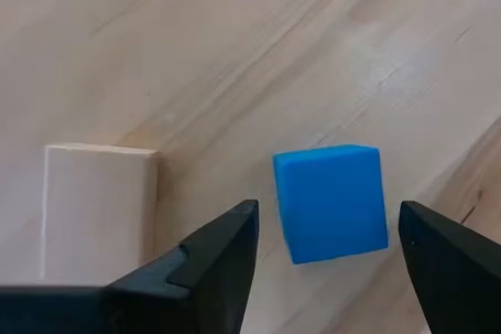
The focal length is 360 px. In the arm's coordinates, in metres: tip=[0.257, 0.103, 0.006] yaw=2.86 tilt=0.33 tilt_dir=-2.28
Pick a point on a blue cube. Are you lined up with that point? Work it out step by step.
Blue cube: at (328, 176)
Spot straight below the gripper: (335, 218)
Error right in the image ≈ -0.004 m
Error up in the image ≈ 0.014 m
Image right, in the arm's axes = (cos(yaw), sin(yaw)) = (cos(2.86), sin(2.86)) = (-0.961, 0.278)
Image up, in the arm's axes = (-sin(yaw), cos(yaw)) = (-0.278, -0.961)
Move = error right · image right + error up · image up = -0.004 · (-0.961, 0.278) + 0.014 · (-0.278, -0.961) = (0.000, -0.015) m
Goal = tip + move = (0.257, 0.103) + (0.000, -0.015) = (0.257, 0.088) m
Distance to move = √(0.000² + (-0.015)²) = 0.015 m
Lined up (within 0.02 m)? 0.015 < 0.02, so yes
